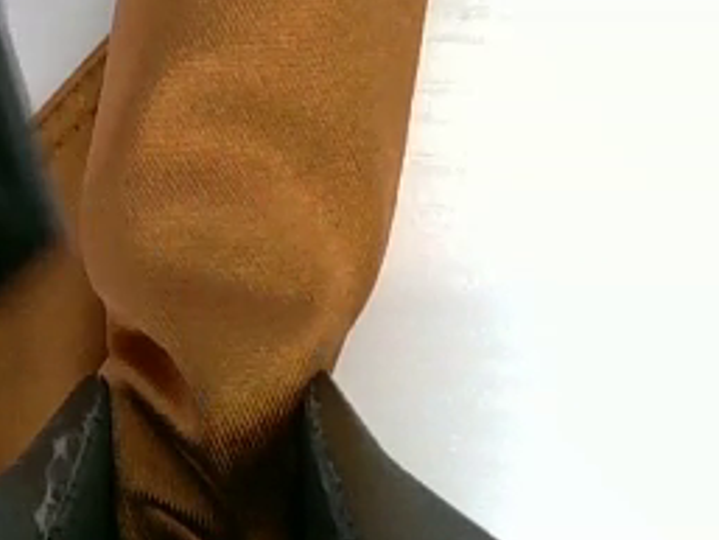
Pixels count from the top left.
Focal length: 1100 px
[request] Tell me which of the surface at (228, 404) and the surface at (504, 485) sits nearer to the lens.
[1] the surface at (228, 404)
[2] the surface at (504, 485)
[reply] 1
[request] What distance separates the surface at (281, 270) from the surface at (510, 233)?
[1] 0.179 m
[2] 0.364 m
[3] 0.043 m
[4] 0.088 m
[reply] 3
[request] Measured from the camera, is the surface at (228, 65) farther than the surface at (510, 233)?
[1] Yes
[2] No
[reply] 2
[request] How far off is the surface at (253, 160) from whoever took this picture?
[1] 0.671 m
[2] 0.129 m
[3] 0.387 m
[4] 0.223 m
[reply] 2
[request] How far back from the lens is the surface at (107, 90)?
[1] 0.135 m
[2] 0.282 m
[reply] 1
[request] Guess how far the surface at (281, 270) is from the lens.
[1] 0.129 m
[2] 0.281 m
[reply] 1
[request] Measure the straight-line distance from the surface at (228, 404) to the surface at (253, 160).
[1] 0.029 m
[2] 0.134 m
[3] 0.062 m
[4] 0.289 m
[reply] 1
